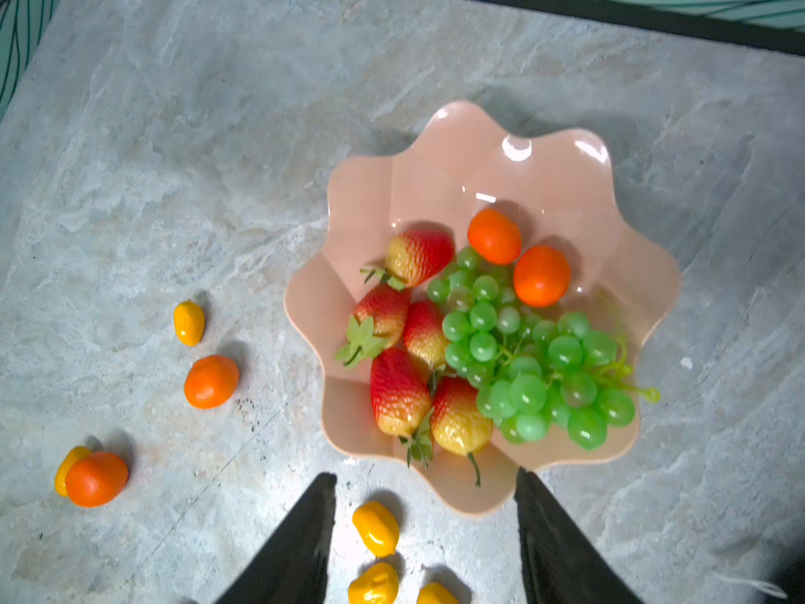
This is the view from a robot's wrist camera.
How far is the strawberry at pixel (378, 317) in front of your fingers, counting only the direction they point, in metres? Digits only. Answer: 0.16
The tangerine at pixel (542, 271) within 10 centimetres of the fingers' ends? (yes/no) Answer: no
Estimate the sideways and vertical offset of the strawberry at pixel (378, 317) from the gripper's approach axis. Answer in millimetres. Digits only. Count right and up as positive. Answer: [-32, -36]
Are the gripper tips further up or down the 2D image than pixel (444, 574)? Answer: up
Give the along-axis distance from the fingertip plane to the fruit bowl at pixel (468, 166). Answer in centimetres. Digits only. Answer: 23
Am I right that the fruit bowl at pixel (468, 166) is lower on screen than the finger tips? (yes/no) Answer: no
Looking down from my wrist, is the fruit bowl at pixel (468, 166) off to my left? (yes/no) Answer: no
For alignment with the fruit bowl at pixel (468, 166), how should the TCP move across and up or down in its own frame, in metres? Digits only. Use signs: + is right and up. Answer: [0.04, 0.05]
